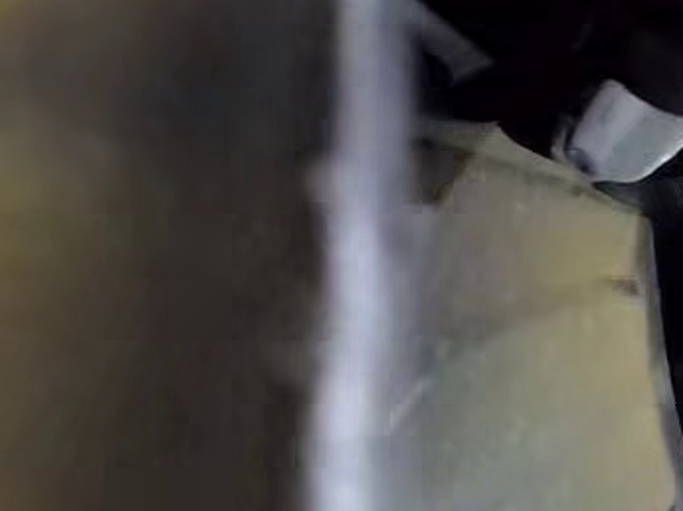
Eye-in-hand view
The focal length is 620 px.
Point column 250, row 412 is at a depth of 63 mm.
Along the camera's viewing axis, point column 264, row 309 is 65 mm out.
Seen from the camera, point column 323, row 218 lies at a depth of 68 mm.
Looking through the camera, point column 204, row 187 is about 65 mm away.
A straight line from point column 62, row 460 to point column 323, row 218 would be 35 mm long.
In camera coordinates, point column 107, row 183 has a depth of 66 mm.
